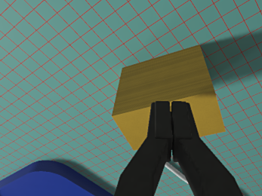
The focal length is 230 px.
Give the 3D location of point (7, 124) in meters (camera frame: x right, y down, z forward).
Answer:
(-0.154, 0.031, 0.303)

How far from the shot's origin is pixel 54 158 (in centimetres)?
34.5

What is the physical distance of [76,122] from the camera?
290mm

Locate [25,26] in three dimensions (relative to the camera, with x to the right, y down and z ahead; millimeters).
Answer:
(-97, -66, 209)

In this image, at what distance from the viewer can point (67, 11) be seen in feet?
0.640

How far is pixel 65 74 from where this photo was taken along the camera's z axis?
243 millimetres

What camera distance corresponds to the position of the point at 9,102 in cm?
27.7

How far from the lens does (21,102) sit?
0.901 ft

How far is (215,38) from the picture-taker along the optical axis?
199 mm

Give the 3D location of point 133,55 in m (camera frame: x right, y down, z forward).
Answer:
(0.003, -0.042, 0.219)

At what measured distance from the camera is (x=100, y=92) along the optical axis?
0.254 m

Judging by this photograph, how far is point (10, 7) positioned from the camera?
0.651 ft
